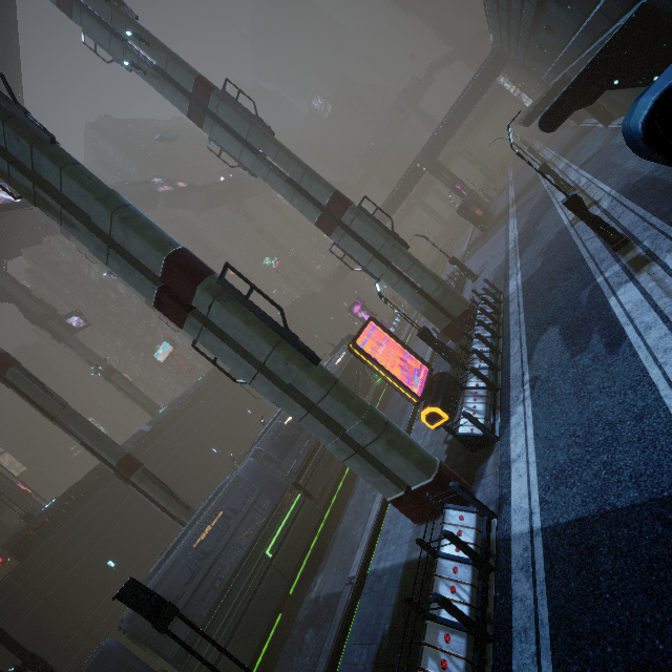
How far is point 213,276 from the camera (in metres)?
8.94

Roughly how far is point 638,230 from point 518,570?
11554 millimetres

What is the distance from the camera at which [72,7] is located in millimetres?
17688

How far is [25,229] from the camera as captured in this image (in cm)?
3888

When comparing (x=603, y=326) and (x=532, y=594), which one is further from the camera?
(x=603, y=326)

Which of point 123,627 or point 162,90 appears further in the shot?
point 162,90

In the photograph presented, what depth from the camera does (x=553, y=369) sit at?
9.91 metres

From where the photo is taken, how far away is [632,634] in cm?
452

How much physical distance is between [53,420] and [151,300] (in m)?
15.4

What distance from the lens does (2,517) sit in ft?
105

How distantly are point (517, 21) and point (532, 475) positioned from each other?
92.0 feet

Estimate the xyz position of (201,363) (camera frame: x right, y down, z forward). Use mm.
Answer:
(-25248, 5207, 62875)

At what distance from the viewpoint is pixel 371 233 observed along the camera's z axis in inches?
680

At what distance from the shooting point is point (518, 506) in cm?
753

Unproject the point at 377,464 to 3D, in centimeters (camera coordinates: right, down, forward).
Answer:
(119, 369, 963)

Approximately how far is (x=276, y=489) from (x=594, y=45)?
26957 mm

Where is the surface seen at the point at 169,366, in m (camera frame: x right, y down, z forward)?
(-31.27, 5.82, 63.12)

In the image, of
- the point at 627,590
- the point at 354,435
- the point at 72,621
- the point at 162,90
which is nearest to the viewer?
the point at 627,590

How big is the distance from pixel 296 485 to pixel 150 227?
591 inches

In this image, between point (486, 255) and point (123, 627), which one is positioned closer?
point (123, 627)

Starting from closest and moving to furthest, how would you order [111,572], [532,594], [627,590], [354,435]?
1. [627,590]
2. [532,594]
3. [354,435]
4. [111,572]

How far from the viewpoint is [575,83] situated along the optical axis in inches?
442

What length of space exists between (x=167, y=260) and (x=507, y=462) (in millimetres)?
10268
